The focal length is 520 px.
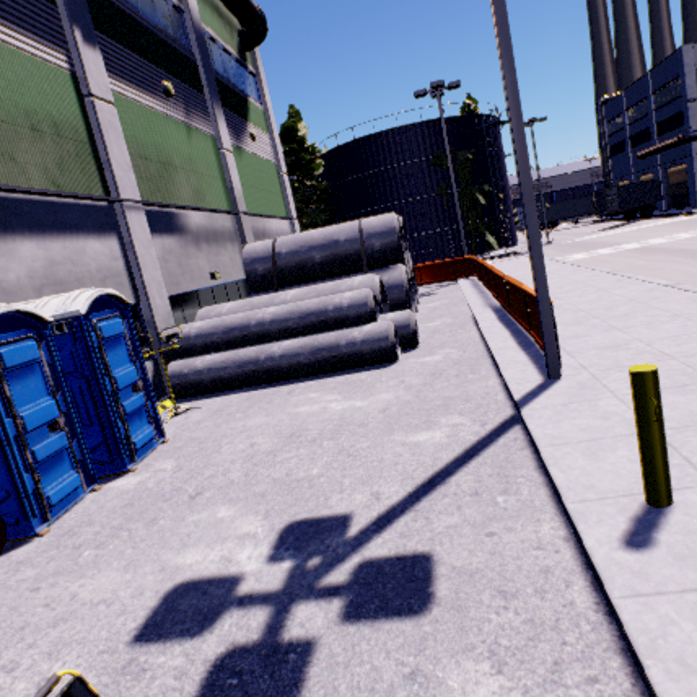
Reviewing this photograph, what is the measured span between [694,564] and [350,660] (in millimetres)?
2472

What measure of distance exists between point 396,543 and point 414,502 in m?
0.74

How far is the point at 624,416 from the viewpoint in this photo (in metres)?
6.13

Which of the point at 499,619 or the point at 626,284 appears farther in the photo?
the point at 626,284

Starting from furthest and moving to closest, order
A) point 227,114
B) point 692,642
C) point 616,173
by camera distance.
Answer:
point 616,173 → point 227,114 → point 692,642

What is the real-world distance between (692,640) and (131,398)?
8.40 meters

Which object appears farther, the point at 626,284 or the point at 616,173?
the point at 616,173

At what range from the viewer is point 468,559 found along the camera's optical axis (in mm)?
4417

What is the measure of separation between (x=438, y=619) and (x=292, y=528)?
2209 mm

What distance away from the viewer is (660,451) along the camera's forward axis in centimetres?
413

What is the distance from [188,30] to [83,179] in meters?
11.0

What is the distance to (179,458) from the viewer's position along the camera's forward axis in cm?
878

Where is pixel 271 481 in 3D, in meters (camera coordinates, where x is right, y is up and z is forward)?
(-1.01, -1.75, 7.01)

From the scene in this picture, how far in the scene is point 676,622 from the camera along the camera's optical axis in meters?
3.10

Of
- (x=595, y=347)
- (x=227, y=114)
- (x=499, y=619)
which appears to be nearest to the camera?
(x=499, y=619)

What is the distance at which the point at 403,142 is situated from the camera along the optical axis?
44259 millimetres

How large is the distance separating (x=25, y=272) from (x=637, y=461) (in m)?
10.6

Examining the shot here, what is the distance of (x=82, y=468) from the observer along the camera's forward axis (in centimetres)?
809

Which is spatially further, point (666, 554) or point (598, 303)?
point (598, 303)

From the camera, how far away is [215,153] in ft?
65.8

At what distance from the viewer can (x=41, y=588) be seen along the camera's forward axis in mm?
5625

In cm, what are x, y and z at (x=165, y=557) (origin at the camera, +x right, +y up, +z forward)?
(-192, -220, 566)

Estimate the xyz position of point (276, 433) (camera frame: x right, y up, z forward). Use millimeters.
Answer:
(-1204, -1435, 8923)
